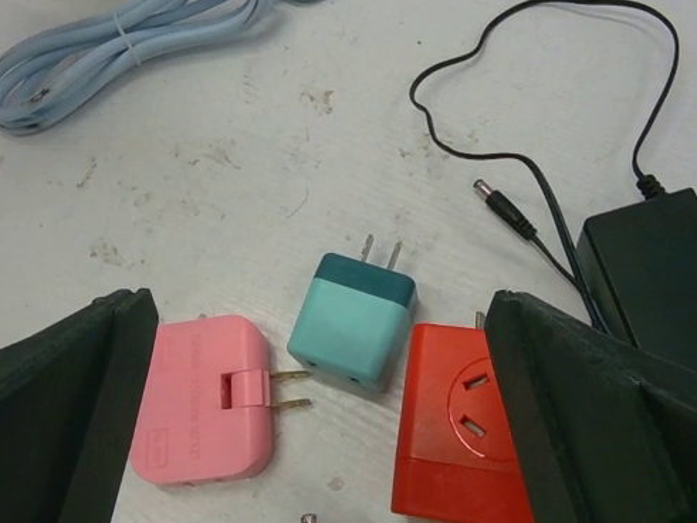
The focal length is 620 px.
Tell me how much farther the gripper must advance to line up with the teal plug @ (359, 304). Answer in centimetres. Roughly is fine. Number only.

5

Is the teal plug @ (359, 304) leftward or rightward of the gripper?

right

